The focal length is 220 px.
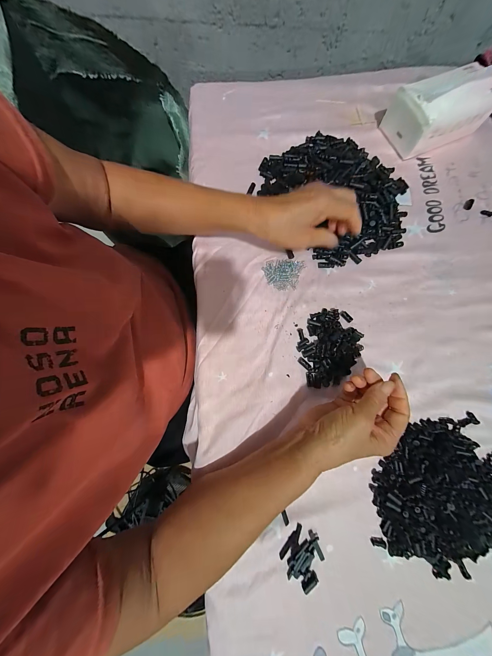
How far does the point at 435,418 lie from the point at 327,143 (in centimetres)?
47.9

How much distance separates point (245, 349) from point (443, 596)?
384 millimetres

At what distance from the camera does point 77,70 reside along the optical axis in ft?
1.290

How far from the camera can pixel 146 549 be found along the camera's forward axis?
23.1 centimetres

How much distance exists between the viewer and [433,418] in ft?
1.028

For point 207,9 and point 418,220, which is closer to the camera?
point 418,220

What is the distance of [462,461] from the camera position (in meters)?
0.285

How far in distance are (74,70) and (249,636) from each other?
887 mm

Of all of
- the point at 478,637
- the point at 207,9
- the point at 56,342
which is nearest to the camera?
the point at 56,342

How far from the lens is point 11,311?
15.1 cm

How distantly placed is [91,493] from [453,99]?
716 mm

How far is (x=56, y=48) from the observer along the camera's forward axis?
1.183 ft

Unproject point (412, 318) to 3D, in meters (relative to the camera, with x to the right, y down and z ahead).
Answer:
(0.263, -0.015, 0.347)

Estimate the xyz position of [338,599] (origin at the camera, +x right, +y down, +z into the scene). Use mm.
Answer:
(112, 328, 265)

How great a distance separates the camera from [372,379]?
0.848ft

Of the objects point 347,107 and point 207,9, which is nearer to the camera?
point 347,107

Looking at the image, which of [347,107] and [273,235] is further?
[347,107]

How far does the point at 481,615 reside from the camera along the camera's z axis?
0.262m

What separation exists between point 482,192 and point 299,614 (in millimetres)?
697

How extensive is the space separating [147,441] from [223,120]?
0.553m

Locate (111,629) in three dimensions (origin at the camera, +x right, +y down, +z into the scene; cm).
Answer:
(-11.2, 25.1, 18.3)

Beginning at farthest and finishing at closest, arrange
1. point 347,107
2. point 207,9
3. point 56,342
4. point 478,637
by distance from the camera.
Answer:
point 207,9
point 347,107
point 478,637
point 56,342

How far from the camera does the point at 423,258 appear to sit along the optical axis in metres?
0.368
